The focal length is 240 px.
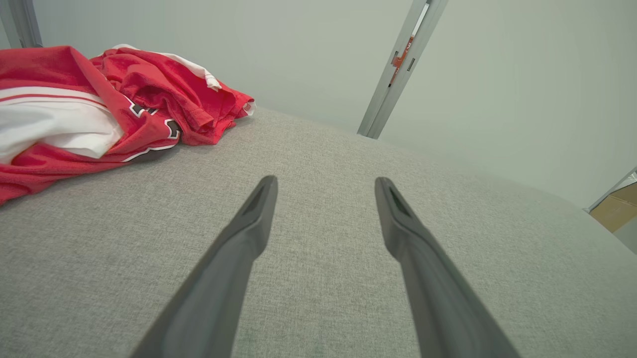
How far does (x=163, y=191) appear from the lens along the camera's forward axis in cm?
22.5

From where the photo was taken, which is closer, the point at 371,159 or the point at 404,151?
the point at 371,159

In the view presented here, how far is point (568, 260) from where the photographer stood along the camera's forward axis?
0.328m

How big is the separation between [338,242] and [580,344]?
10.61 inches

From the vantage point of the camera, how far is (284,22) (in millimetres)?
614

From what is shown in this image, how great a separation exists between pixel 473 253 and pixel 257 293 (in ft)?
0.809

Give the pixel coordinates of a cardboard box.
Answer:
(619,209)

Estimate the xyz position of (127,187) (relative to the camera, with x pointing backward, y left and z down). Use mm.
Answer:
(-218, 176, 17)

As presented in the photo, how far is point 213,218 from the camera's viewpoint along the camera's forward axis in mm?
217

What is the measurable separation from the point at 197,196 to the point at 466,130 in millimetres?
809

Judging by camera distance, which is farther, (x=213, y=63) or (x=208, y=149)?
(x=213, y=63)

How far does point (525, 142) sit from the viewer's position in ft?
2.567

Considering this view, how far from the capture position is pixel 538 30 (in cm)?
59.9

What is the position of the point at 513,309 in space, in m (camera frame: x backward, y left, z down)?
(-0.233, -0.196, 0.141)

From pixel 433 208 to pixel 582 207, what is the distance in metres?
1.112

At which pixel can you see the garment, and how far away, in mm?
(149, 100), 252 mm

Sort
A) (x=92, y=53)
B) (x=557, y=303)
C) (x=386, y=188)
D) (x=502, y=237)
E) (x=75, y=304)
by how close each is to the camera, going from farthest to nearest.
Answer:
(x=92, y=53), (x=502, y=237), (x=557, y=303), (x=75, y=304), (x=386, y=188)

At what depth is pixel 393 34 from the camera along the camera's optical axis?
62.3 cm

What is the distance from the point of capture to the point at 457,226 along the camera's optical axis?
0.307 m
